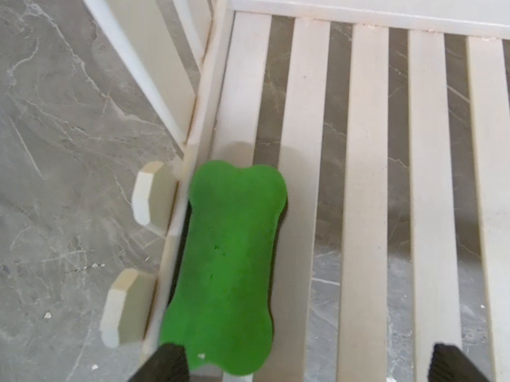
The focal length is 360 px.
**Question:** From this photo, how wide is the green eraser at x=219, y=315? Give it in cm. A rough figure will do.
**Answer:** roughly 3 cm

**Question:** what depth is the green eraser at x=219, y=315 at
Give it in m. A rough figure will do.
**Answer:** The green eraser at x=219, y=315 sits about 0.13 m away.

